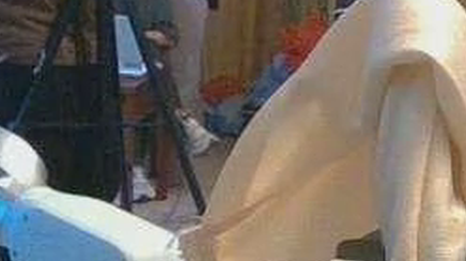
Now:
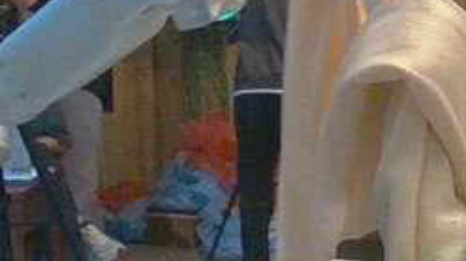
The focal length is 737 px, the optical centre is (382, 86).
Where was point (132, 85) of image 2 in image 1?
out of view
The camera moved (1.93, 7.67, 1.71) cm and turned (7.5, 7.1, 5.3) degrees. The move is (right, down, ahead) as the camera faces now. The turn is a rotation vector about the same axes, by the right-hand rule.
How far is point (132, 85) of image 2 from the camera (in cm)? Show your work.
Match in image 1: out of view, so can't triangulate
Depth by eye ≈ 481.5 cm
